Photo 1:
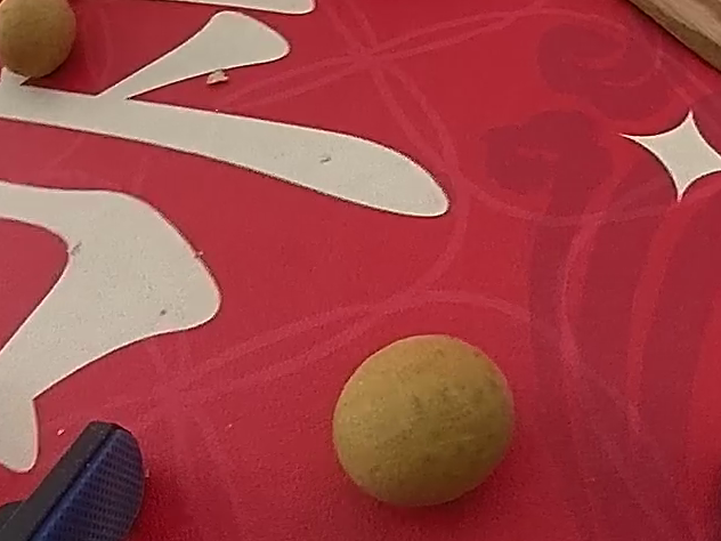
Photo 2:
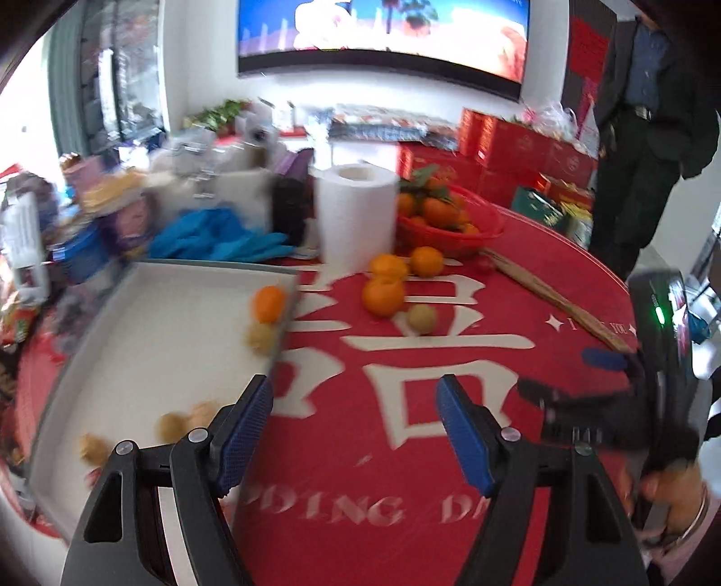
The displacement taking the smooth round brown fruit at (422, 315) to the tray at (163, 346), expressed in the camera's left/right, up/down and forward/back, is 23.2 centimeters left, 2.9 centimeters down and 1.8 centimeters back.
